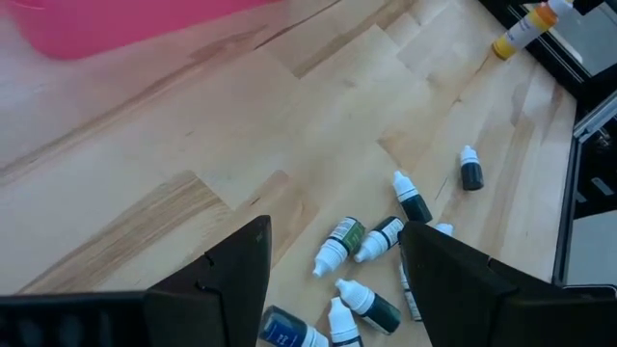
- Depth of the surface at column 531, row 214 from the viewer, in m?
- Around 0.345 metres.
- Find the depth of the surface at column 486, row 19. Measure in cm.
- Around 50.9 centimetres.
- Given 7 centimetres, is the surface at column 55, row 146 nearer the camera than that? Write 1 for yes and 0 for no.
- 0
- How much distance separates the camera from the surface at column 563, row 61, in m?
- Around 0.530 metres.
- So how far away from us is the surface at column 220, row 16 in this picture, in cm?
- Around 26.4 centimetres.
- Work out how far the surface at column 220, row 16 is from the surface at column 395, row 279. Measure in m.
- Around 0.257 metres.
